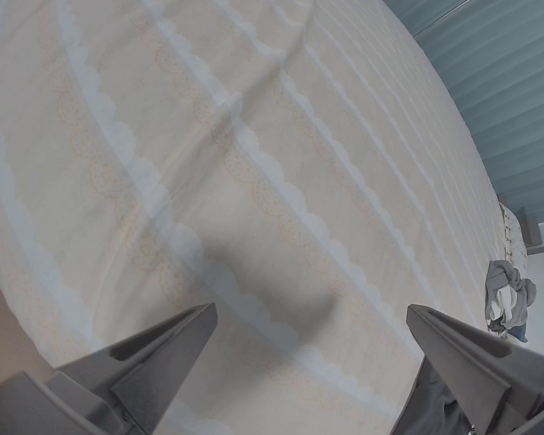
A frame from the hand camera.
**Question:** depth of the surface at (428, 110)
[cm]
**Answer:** Somewhere near 37.7 cm.

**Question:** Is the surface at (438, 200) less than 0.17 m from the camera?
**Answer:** No

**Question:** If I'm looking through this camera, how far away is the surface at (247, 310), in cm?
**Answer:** It's roughly 12.2 cm from the lens.

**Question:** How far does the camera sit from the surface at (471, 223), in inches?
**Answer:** About 14.5 in from the camera.

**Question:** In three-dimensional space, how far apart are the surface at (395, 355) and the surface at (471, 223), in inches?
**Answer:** Best guess: 17.2 in.

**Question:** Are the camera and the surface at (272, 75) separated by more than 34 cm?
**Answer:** No

